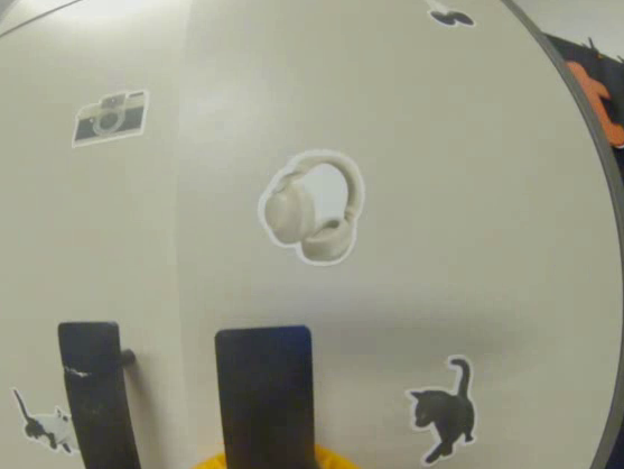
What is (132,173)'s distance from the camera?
166 millimetres

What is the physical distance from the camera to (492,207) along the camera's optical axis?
0.536 ft

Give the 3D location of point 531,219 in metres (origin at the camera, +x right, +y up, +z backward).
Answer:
(0.114, 0.015, -0.163)

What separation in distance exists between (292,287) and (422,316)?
60 millimetres

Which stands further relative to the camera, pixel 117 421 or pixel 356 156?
pixel 356 156

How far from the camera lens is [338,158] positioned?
0.544 feet

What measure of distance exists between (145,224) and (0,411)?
171 mm

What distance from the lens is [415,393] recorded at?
14.5 cm

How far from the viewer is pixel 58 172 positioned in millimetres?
166

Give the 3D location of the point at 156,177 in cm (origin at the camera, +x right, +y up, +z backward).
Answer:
(-7.5, 3.4, -16.5)

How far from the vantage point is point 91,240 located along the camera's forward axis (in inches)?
6.22

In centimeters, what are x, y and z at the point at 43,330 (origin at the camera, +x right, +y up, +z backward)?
(-14.4, -5.2, -14.7)

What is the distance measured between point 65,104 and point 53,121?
0.01 m

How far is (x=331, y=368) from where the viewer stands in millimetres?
147

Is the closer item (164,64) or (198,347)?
(198,347)

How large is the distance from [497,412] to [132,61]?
1.004 feet

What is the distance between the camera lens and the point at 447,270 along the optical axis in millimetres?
156

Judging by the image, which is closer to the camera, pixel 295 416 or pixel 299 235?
pixel 295 416

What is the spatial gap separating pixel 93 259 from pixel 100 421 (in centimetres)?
9.0

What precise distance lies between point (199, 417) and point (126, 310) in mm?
69

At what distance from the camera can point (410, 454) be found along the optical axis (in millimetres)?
139
